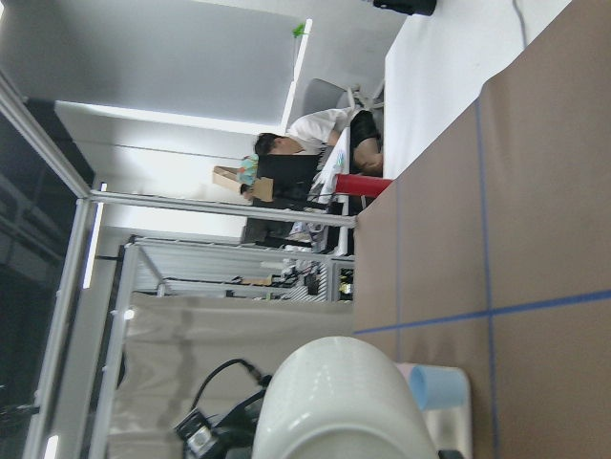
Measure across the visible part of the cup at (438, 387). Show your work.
Real size ~ 6.9 cm
Edge pixels: (438, 366), (438, 408)
Size in the image = 408 - 366 = 42 px
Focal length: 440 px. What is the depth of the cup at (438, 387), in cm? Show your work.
Depth = focal length * real size / size in the image = 440 * 6.9 / 42 = 72.3 cm
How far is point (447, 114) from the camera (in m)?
1.191
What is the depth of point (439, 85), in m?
1.256
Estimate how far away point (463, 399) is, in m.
0.753
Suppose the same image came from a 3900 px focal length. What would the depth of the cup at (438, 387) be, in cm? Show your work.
Depth = focal length * real size / size in the image = 3900 * 6.9 / 42 = 640.7 cm
